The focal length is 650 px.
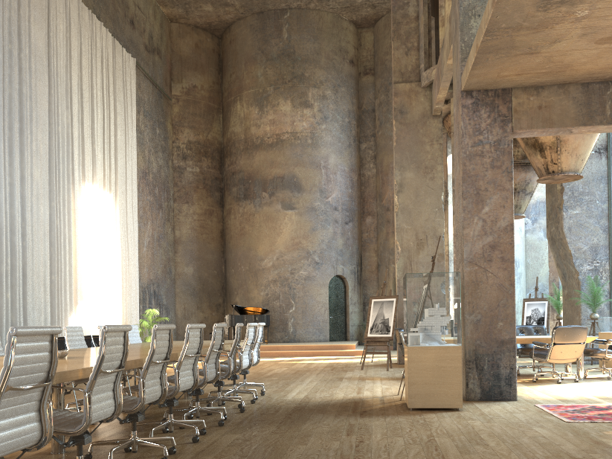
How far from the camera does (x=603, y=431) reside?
574 centimetres

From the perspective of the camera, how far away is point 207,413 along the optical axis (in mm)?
7018

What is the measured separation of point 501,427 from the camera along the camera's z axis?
6.00 meters

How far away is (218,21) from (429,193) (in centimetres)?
1224

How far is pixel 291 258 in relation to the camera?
2207cm

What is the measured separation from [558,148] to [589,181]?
2515 mm

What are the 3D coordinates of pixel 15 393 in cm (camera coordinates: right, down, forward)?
(-133, 74, 286)

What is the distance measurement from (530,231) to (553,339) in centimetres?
1401

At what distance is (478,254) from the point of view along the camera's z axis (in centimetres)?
825

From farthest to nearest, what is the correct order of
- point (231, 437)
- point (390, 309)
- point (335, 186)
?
point (335, 186), point (390, 309), point (231, 437)

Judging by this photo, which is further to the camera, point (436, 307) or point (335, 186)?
point (436, 307)

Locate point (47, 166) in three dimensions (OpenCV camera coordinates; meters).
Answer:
(-5.40, -1.31, 13.74)

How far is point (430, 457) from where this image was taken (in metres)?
4.67

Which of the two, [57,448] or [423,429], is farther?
[423,429]

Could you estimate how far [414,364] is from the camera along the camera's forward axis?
724cm

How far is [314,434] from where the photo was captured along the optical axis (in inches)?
225

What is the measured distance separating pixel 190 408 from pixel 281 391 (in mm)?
3104

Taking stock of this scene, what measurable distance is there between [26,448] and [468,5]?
757 centimetres

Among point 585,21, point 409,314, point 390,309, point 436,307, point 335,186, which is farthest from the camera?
point 409,314

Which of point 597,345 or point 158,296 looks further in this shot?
point 158,296

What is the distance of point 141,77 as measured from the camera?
67.3 feet

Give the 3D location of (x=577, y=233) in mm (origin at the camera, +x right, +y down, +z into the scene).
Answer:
(5817, 124, 14426)

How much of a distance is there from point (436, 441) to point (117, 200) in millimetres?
13725
